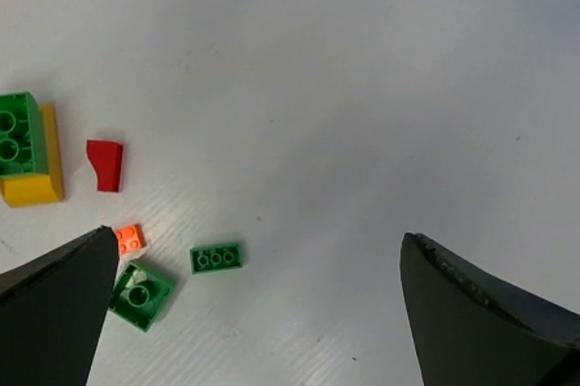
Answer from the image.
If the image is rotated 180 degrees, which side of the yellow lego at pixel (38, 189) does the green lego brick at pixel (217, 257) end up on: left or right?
left
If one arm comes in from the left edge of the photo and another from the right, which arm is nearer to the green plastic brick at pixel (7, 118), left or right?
left
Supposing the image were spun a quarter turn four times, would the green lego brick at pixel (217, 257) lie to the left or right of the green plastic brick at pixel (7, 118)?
right
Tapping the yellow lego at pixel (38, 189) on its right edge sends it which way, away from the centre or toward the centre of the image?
away from the centre
